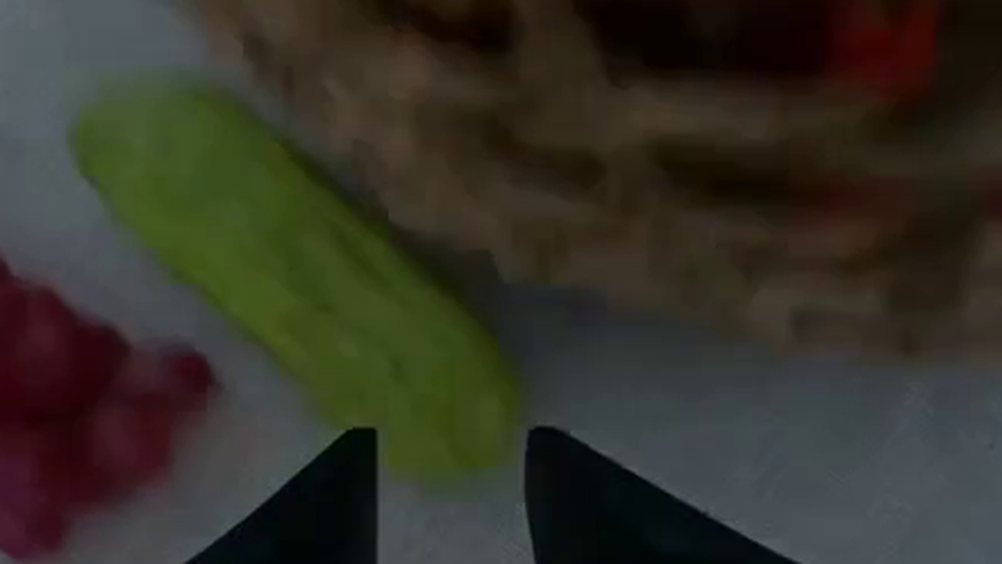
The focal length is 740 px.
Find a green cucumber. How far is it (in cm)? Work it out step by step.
Location: (303, 276)
Opposite edges: (248, 333), (361, 214)
Apparent size = √((361 - 248)² + (333 - 214)²) = 164 px
Actual size ≈ 3.6 cm
Depth = focal length × actual size / apparent size = 740 × 3.6 / 164 = 16.2 cm
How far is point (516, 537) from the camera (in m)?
0.17
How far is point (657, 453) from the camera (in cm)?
16.7
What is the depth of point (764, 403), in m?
0.17
